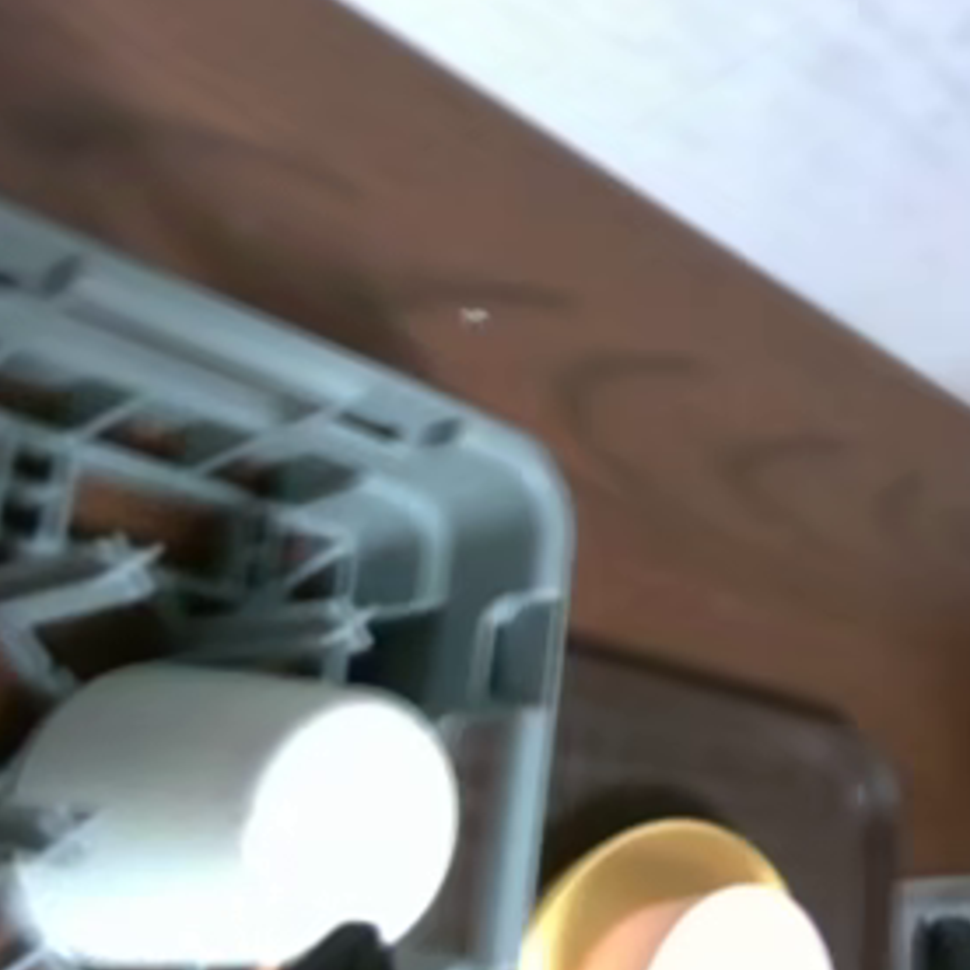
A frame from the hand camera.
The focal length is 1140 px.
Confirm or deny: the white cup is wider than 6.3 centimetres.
Yes.
